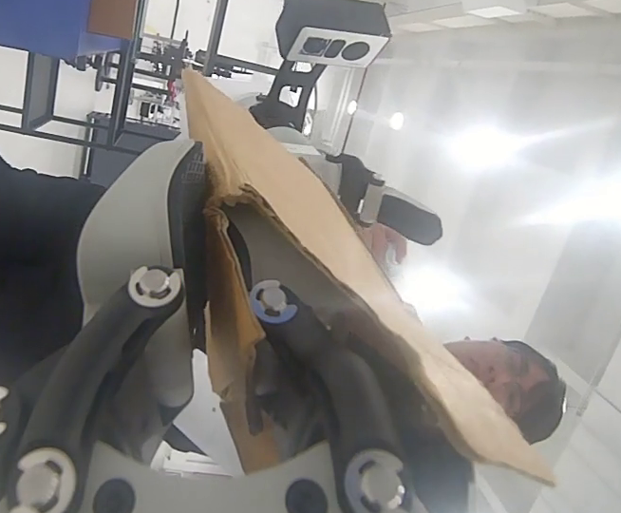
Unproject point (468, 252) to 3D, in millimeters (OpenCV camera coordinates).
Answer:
(2116, -82, 6734)

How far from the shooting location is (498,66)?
6517mm

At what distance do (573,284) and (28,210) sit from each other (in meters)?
6.284

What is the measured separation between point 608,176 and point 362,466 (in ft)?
21.205

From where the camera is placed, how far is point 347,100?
8.175 meters

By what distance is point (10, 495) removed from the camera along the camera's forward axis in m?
0.058

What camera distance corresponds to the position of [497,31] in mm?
6535

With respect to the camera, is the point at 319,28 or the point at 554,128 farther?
the point at 554,128

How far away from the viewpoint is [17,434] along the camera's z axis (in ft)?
0.223

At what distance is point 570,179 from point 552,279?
1.215 metres

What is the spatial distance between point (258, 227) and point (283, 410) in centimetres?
4.1

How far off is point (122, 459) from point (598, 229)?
6.486m

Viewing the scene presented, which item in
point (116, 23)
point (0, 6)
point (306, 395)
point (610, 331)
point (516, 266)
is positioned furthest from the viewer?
point (516, 266)

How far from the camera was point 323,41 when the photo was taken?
0.275m

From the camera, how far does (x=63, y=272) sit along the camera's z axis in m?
0.738

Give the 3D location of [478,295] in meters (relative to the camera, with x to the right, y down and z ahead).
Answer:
(2.181, 0.494, 6.653)

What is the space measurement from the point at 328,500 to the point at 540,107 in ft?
22.707

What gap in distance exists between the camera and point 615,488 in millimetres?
5524

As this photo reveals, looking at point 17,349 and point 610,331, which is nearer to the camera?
point 17,349

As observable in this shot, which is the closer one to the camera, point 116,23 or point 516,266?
point 116,23

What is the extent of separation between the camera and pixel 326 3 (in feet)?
0.880

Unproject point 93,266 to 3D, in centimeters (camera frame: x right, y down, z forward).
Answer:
(-4.9, 0.3, 9.9)

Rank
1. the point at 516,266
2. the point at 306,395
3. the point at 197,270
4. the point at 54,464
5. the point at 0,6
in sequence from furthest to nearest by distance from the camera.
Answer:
1. the point at 516,266
2. the point at 0,6
3. the point at 197,270
4. the point at 306,395
5. the point at 54,464
